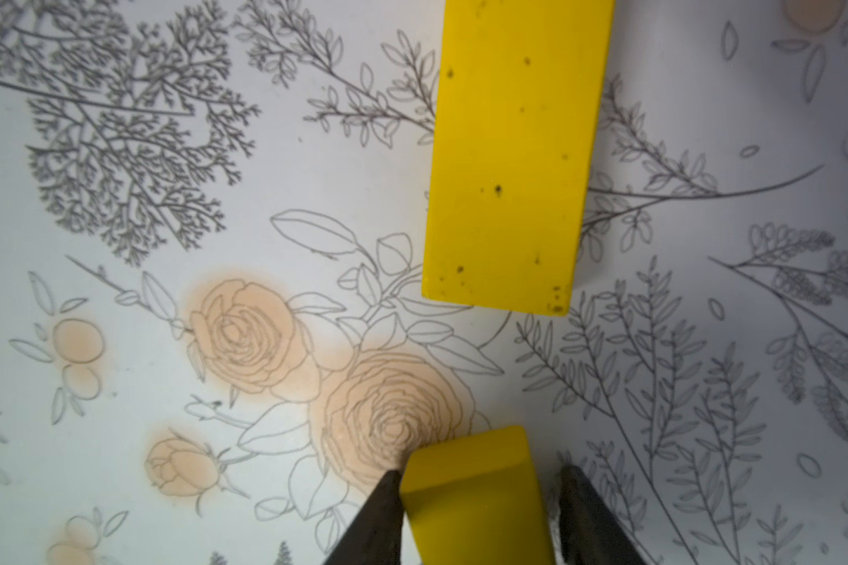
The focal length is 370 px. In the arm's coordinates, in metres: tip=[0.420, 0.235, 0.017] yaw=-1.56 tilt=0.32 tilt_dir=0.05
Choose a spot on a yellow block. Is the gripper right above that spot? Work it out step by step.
Yellow block: at (476, 517)
Going straight down, the gripper lands at: (480, 490)
Gap right in the picture ≈ 0.000 m
Gap up in the picture ≈ 0.003 m
Picture right, in the arm's axes = (cos(yaw), sin(yaw)) = (cos(-1.56), sin(-1.56)) = (0.011, -1.000)
Picture up, in the arm's axes = (-sin(yaw), cos(yaw)) = (1.000, 0.011)
Move = gap right × picture right + gap up × picture up = 0.000 × (0.011, -1.000) + 0.003 × (1.000, 0.011) = (0.003, 0.000) m
New position = tip + move = (0.420, 0.235) + (0.003, 0.000) = (0.423, 0.235) m
Length of the move = √(0.003² + 0.000²) = 0.003 m
Lined up (within 0.02 m)? 0.003 < 0.02, so yes
